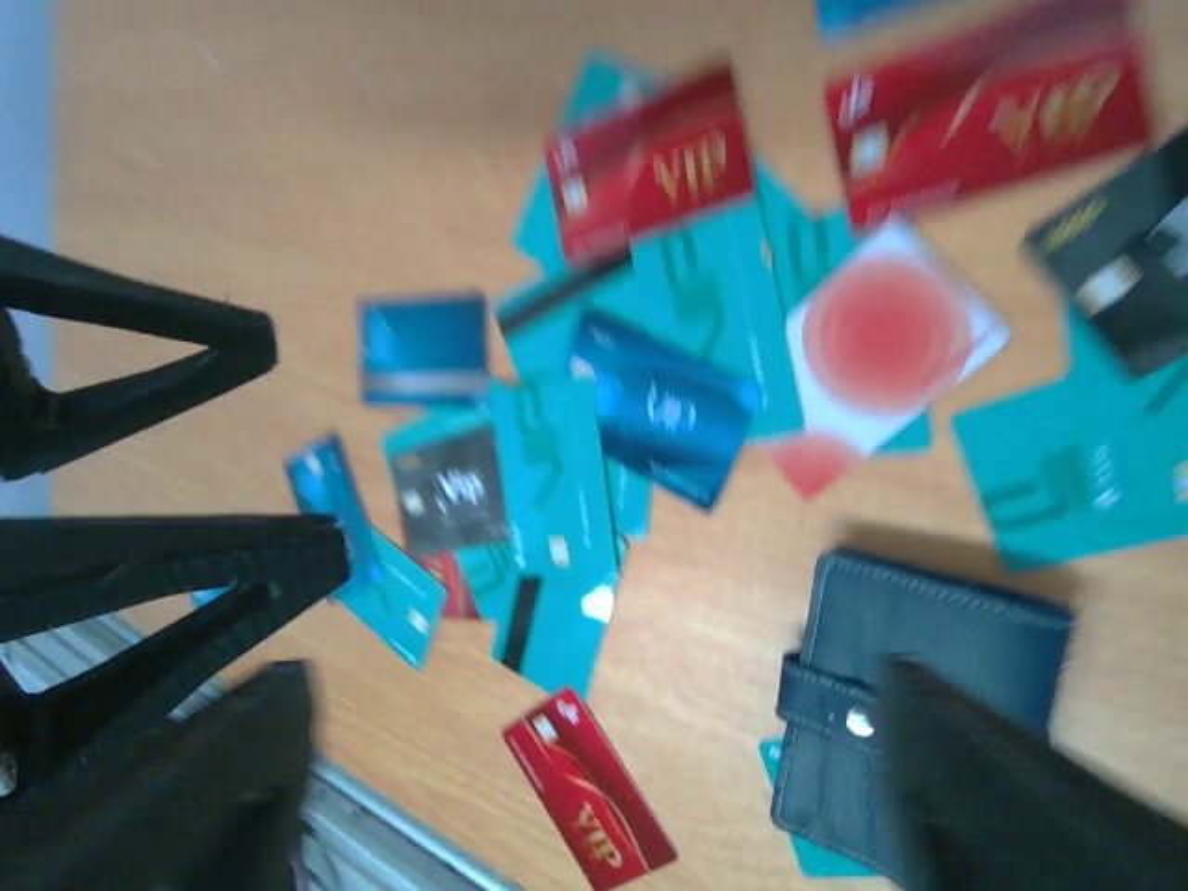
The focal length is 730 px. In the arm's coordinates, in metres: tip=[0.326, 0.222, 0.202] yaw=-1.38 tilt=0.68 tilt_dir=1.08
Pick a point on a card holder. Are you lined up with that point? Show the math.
Card holder: at (995, 641)
Where the gripper would land if lowered vertically: (879, 516)
Gap right in the image ~ 0.037 m
Gap up in the image ~ -0.034 m
Image right, in the arm's axes = (cos(yaw), sin(yaw)) = (cos(-1.38), sin(-1.38)) = (0.190, -0.982)
Image up, in the arm's axes = (-sin(yaw), cos(yaw)) = (0.982, 0.190)
Move = gap right * image right + gap up * image up = 0.037 * (0.190, -0.982) + (-0.034) * (0.982, 0.190) = (-0.026, -0.043) m
Target = tip + move = (0.326, 0.222) + (-0.026, -0.043) = (0.300, 0.179) m
Distance to move = sqrt((-0.026)**2 + (-0.043)**2) = 0.050 m
Lined up (within 0.02 m)? 0.050 >= 0.02, so no
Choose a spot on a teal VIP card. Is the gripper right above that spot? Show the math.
Teal VIP card: at (819, 862)
Where the gripper would land if lowered vertically: (879, 516)
Gap right in the image ~ -0.020 m
Gap up in the image ~ -0.135 m
Image right, in the arm's axes = (cos(yaw), sin(yaw)) = (cos(-1.38), sin(-1.38)) = (0.190, -0.982)
Image up, in the arm's axes = (-sin(yaw), cos(yaw)) = (0.982, 0.190)
Move = gap right * image right + gap up * image up = -0.020 * (0.190, -0.982) + (-0.135) * (0.982, 0.190) = (-0.136, -0.006) m
Target = tip + move = (0.326, 0.222) + (-0.136, -0.006) = (0.190, 0.216) m
Distance to move = sqrt((-0.136)**2 + (-0.006)**2) = 0.136 m
Lined up (within 0.02 m)? 0.136 >= 0.02, so no
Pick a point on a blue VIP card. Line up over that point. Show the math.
Blue VIP card: at (422, 348)
Where the gripper would land if lowered vertically: (879, 516)
Gap right in the image ~ -0.210 m
Gap up in the image ~ 0.066 m
Image right, in the arm's axes = (cos(yaw), sin(yaw)) = (cos(-1.38), sin(-1.38)) = (0.190, -0.982)
Image up, in the arm's axes = (-sin(yaw), cos(yaw)) = (0.982, 0.190)
Move = gap right * image right + gap up * image up = -0.210 * (0.190, -0.982) + 0.066 * (0.982, 0.190) = (0.025, 0.219) m
Target = tip + move = (0.326, 0.222) + (0.025, 0.219) = (0.351, 0.441) m
Distance to move = sqrt(0.025**2 + 0.219**2) = 0.220 m
Lined up already (within 0.02 m)? 0.220 >= 0.02, so no
